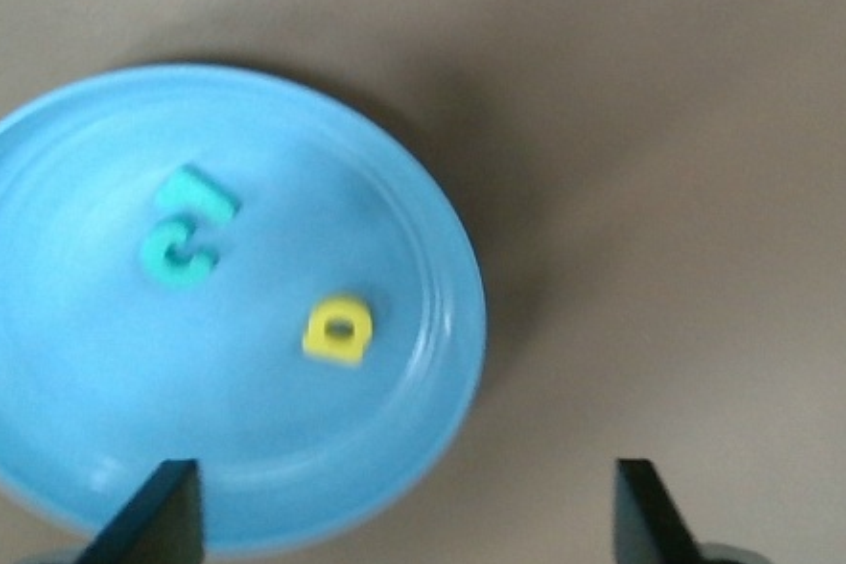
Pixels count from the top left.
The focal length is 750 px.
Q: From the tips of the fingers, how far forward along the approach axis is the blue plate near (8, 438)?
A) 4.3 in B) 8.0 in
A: A
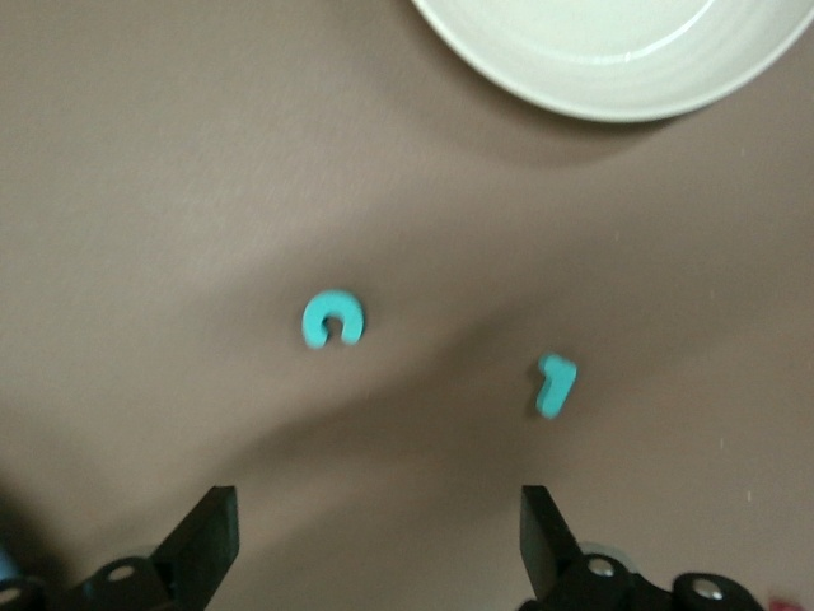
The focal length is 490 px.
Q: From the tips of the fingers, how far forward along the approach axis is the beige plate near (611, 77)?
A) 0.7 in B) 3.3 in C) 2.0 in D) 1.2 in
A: C
